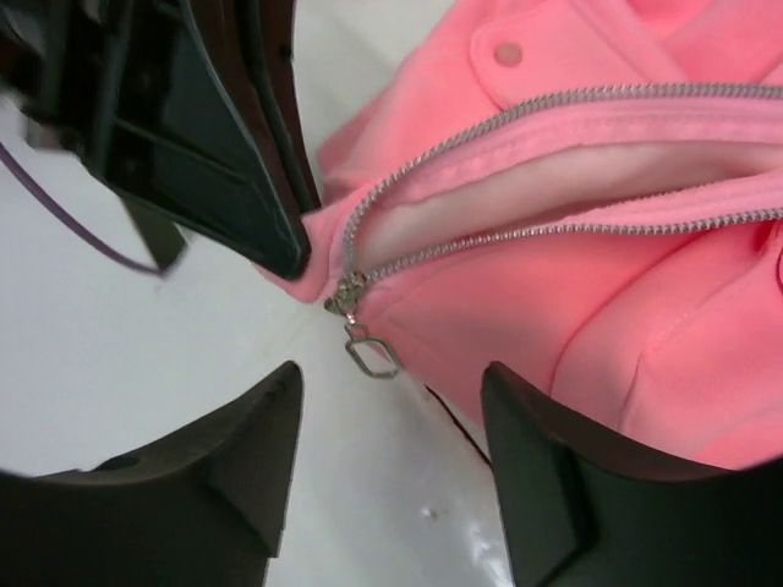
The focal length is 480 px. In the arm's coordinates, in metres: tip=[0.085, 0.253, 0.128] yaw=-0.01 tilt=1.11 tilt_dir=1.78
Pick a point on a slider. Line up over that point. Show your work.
Slider: at (350, 292)
Going straight down, the gripper lands at: (493, 386)
Error right in the picture ≈ -0.016 m
Error up in the picture ≈ 0.028 m
Picture right, in the arm's axes = (cos(yaw), sin(yaw)) = (cos(-0.01), sin(-0.01)) = (1.000, -0.010)
Picture up, in the arm's axes = (-sin(yaw), cos(yaw)) = (0.010, 1.000)
Move = error right × picture right + error up × picture up = -0.016 × (1.000, -0.010) + 0.028 × (0.010, 1.000) = (-0.016, 0.028) m
Goal = tip + move = (0.085, 0.253) + (-0.016, 0.028) = (0.069, 0.281) m
Distance to move = √((-0.016)² + 0.028²) = 0.032 m
Lined up already (within 0.02 m)? 0.032 ≥ 0.02, so no
